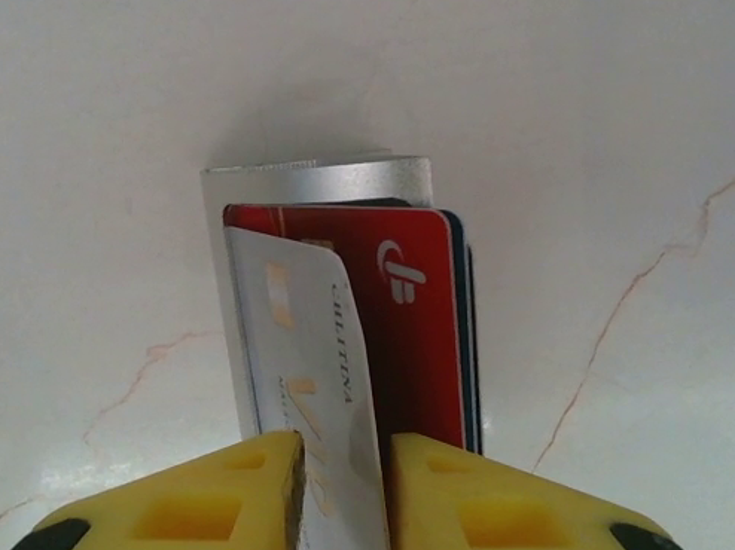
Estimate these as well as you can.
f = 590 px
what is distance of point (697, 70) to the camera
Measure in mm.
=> around 140 millimetres
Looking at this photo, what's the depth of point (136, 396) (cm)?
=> around 14.1 centimetres
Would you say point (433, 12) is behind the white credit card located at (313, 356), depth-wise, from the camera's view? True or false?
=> true
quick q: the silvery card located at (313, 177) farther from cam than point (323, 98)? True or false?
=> false
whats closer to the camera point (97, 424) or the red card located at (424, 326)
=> the red card located at (424, 326)
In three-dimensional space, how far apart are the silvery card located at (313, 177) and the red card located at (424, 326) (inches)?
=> around 1.3 inches
